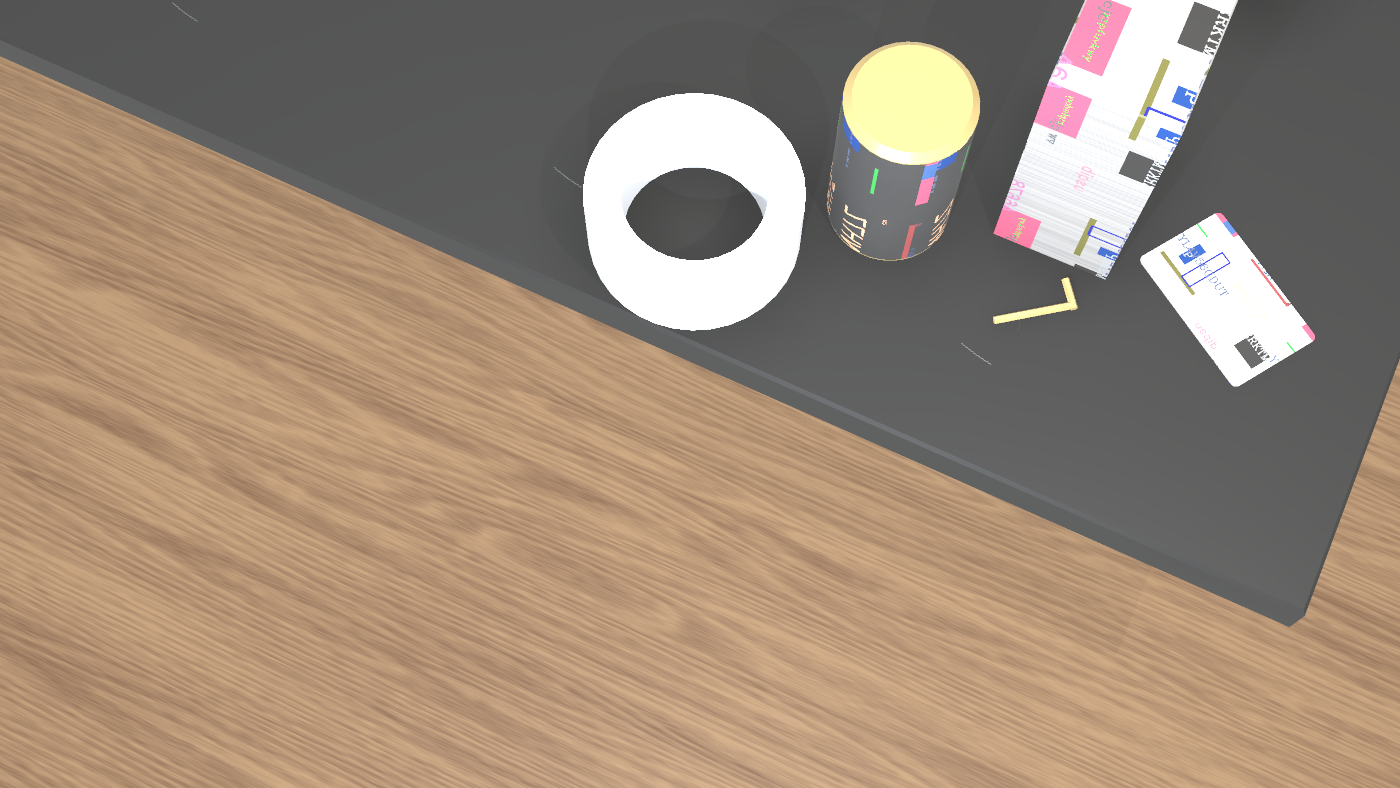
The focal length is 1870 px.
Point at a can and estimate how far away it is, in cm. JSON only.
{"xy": [900, 149], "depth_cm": 88.6}
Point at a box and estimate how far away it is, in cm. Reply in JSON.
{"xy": [1110, 125], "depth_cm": 85.8}
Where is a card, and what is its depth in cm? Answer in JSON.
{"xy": [1227, 299], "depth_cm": 99.2}
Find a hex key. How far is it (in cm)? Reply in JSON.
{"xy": [1042, 310], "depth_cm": 98.6}
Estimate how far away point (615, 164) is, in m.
0.965
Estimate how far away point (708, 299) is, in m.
0.947
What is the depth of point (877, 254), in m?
0.989
